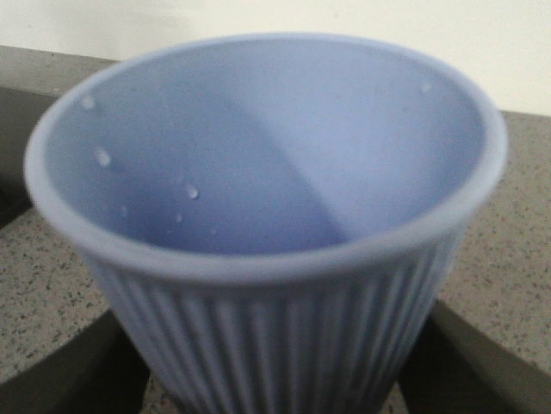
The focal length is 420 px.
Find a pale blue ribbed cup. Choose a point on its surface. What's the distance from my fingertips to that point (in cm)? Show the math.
Where the fingertips would meet: at (281, 312), depth ≈ 11.7 cm
Pale blue ribbed cup: at (264, 196), depth ≈ 13.0 cm
Ahead = object depth - fingertip depth = 13.0 - 11.7 = 1.3 cm
Right of the fingertips ≈ -0.5 cm
Down from the fingertips ≈ -3.2 cm
Straight-line distance = sqrt(ahead^2 + right^2 + down^2) = sqrt(1.3^2 + (-0.5)^2 + (-3.2)^2) = 3.5 cm
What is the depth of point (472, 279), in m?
0.20
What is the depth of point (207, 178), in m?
0.12
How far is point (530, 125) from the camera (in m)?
0.31
